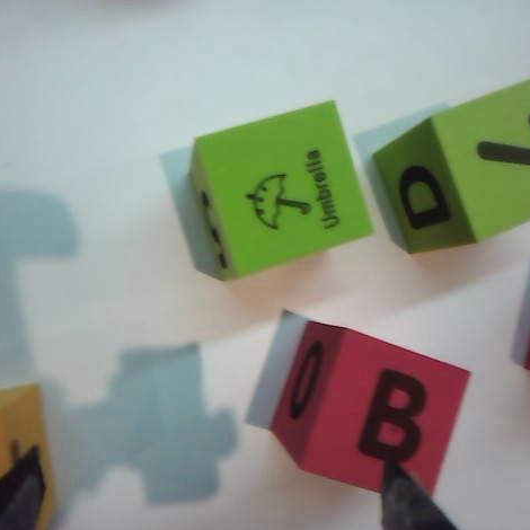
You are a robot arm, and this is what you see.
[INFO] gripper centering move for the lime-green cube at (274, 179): 1 centimeter to the right / 2 centimeters up
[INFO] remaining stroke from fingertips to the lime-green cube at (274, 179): 10 centimeters
